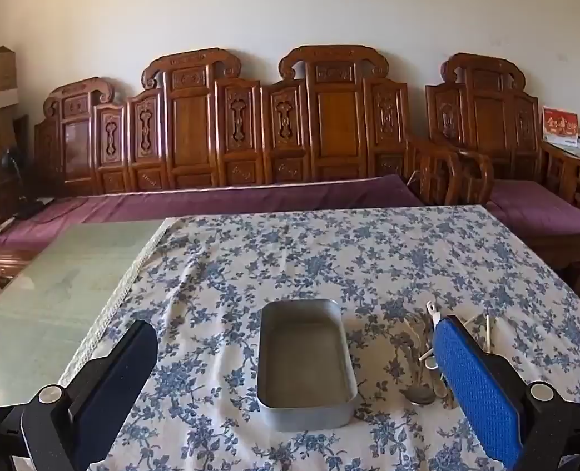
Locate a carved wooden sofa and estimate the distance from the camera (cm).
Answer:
[241,142], 157.7 cm

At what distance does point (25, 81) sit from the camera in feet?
4.927

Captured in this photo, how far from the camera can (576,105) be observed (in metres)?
1.431

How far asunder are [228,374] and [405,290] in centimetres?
36.8

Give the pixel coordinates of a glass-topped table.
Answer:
(63, 292)

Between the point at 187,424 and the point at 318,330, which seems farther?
the point at 318,330

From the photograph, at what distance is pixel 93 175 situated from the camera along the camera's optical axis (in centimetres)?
163.7

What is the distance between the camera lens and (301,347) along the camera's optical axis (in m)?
0.519

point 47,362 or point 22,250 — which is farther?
point 22,250

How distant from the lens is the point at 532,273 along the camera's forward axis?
630 millimetres

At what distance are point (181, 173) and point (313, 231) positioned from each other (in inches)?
39.26

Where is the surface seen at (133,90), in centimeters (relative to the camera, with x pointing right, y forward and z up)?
(-83.2, 156.2, 76.1)

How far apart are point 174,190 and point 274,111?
2.001ft

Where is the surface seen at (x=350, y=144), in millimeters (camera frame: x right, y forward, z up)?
(286, 1558, 428)

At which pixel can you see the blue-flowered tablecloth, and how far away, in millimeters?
[324,259], 755 millimeters

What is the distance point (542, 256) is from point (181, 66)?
5.967ft

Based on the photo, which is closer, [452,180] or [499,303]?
[499,303]

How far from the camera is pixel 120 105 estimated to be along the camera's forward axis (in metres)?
1.552

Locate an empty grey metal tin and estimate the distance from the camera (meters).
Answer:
(305, 361), 0.491 meters

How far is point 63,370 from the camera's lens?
45.7 cm

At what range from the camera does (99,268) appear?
0.756 metres
